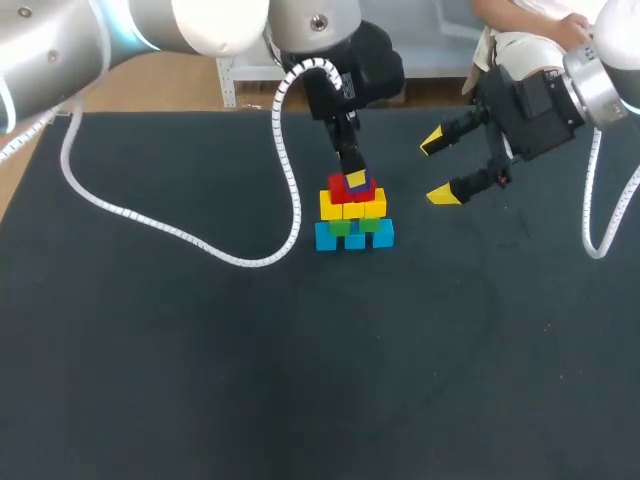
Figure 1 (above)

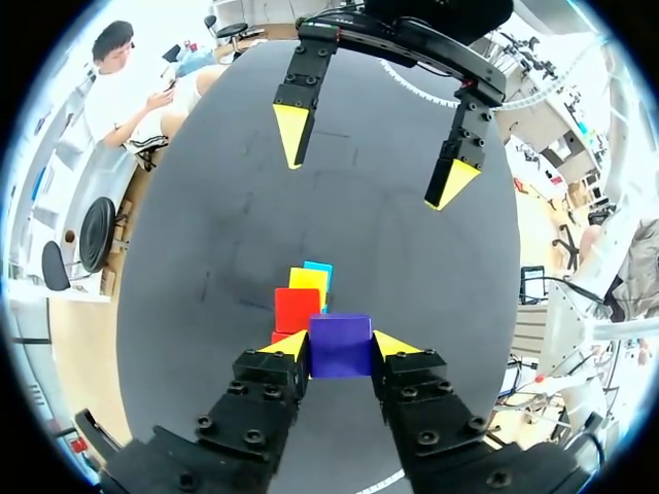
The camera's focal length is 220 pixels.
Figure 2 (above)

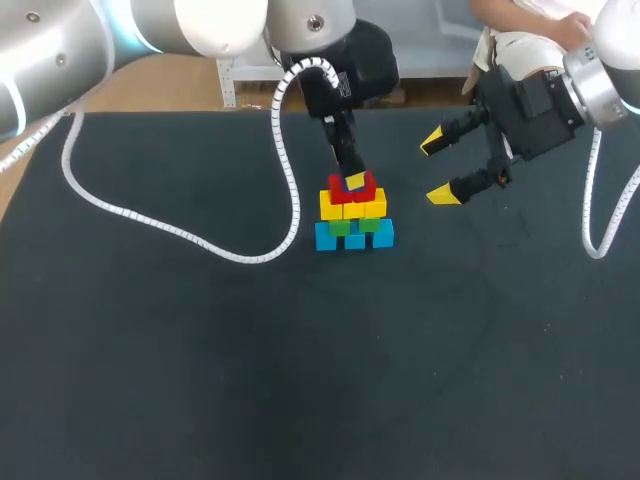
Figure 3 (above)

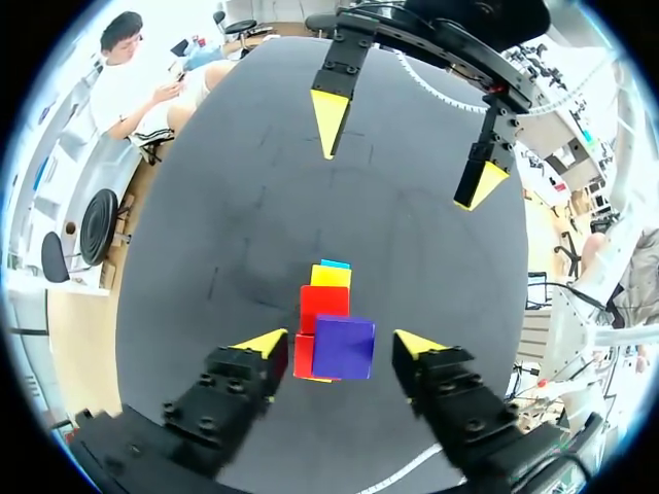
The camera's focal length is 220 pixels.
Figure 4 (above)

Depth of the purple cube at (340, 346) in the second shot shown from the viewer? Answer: ~9.8 cm.
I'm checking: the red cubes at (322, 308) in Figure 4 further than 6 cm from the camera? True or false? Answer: True.
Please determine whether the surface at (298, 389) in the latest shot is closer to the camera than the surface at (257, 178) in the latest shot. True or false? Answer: True.
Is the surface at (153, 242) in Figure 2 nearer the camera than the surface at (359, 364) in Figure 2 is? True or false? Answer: False.
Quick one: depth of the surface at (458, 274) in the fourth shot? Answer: ~27.4 cm.
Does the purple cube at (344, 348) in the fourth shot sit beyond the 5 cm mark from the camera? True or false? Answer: True.
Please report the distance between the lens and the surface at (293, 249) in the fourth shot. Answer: ~25.6 cm.
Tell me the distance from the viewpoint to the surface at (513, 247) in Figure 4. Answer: ~29.7 cm.
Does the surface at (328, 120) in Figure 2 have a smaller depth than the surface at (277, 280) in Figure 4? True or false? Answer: False.
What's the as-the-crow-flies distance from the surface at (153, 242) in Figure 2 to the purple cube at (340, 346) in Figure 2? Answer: ~32.5 cm.
